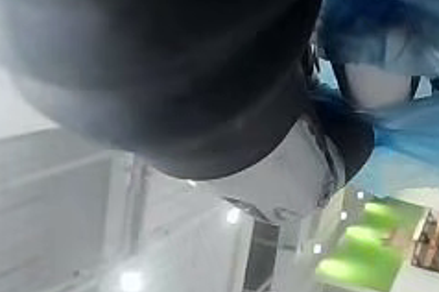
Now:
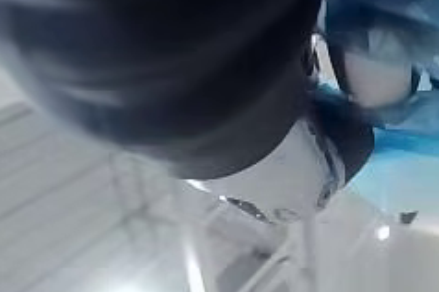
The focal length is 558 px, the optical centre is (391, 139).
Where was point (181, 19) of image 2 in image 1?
on the gripper
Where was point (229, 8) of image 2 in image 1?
on the gripper
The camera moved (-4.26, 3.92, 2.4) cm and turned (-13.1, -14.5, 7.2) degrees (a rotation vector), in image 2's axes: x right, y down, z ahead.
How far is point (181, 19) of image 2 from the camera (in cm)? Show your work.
Same point in image 1: it moves with the camera, so can't triangulate
Depth by eye: about 4.8 cm
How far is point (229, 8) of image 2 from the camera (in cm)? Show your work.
Same point in image 1: it moves with the camera, so can't triangulate
Depth by eye: about 5.1 cm
